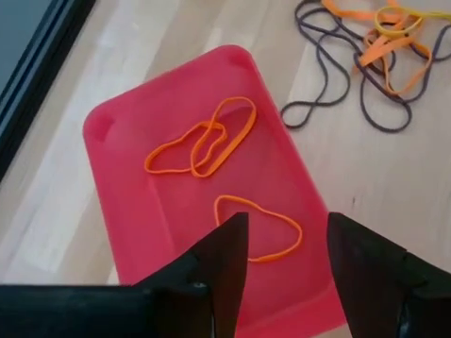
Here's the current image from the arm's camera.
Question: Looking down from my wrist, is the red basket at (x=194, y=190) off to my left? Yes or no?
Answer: Yes.

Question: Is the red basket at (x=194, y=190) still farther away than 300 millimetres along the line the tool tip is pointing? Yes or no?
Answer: No.

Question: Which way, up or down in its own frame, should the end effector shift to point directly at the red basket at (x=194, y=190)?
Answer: Down.

